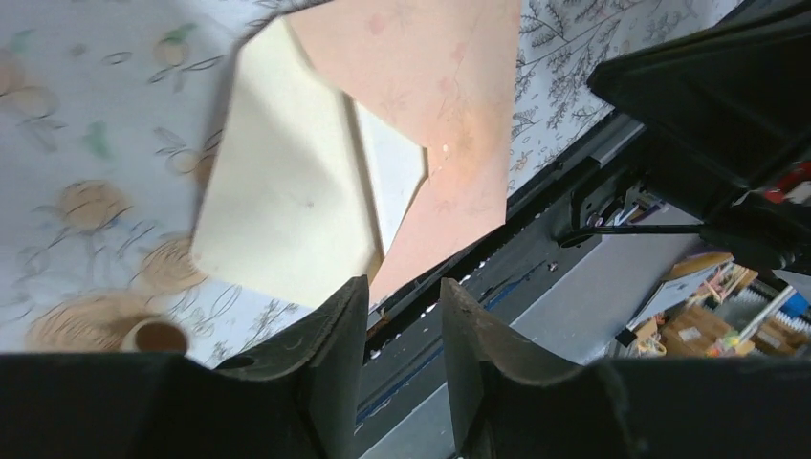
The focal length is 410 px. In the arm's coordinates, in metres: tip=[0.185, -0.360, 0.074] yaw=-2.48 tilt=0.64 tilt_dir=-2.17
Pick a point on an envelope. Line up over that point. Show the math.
Envelope: pixel (356, 190)
Going straight down, the gripper lands at: (323, 203)
Offset right in the picture ~ 0.017 m
Offset up in the picture ~ 0.001 m
Picture right, in the arm's axes = (cos(yaw), sin(yaw)) = (cos(-2.48), sin(-2.48)) = (-0.789, -0.614)
Picture up, in the arm's axes = (-sin(yaw), cos(yaw)) = (0.614, -0.789)
Move = offset right * picture right + offset up * picture up = 0.017 * (-0.789, -0.614) + 0.001 * (0.614, -0.789) = (-0.013, -0.011) m
New position = tip + move = (0.185, -0.360) + (-0.013, -0.011) = (0.172, -0.371) m
Length of the move = sqrt((-0.013)**2 + (-0.011)**2) = 0.017 m
Lined up already (within 0.02 m)? 0.017 < 0.02, so yes
